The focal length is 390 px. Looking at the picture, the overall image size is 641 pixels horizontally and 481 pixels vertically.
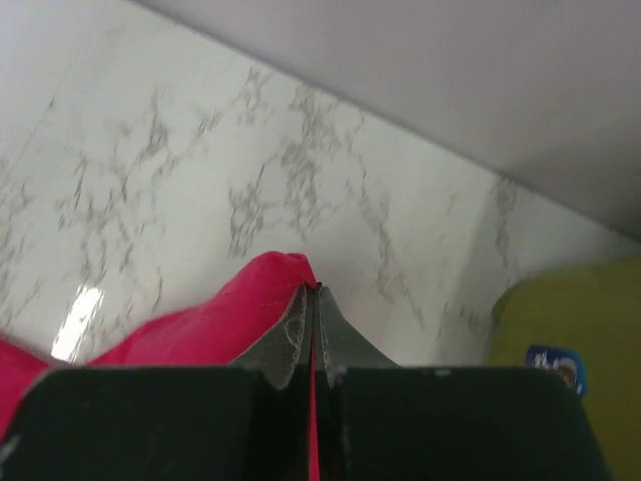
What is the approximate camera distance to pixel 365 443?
0.100ft

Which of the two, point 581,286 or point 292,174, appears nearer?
point 581,286

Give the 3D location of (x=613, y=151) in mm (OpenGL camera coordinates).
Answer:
(175, 53, -230)

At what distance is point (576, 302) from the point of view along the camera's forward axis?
209 millimetres

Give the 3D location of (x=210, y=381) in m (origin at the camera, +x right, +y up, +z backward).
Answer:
(-0.009, -0.012, -0.034)

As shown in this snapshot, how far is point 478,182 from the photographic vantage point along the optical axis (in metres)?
0.301

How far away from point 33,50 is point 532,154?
34.3 cm

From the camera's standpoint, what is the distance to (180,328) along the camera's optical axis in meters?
0.250

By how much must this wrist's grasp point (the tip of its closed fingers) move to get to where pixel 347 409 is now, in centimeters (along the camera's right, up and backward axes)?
(0.4, 0.6, 11.6)

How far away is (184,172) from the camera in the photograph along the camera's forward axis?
267 mm

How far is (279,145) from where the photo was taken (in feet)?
0.917

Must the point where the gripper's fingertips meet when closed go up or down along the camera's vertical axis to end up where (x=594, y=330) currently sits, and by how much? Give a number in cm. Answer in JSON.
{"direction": "down", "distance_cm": 2.2}

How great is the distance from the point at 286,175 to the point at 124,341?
0.152 meters

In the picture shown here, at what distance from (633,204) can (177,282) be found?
1.049 feet

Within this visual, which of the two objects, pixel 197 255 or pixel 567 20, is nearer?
pixel 567 20

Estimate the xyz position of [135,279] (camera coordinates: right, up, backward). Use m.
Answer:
(-0.119, -0.025, -0.254)

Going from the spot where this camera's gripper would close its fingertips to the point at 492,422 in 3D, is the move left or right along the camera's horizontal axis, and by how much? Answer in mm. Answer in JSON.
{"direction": "right", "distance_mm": 16}

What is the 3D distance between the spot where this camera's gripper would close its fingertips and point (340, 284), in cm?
12.8

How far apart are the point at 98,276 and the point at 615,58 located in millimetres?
304

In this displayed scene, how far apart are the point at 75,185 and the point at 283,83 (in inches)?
6.24

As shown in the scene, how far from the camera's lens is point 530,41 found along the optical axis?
18.2 cm

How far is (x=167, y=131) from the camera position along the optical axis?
26.8 cm

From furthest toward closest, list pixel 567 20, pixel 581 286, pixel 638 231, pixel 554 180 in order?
pixel 638 231, pixel 554 180, pixel 581 286, pixel 567 20

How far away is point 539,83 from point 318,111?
0.470ft

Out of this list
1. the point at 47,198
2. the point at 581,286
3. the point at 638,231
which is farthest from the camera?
the point at 638,231

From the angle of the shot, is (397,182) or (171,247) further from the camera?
(397,182)

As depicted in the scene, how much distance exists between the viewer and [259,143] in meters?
0.277
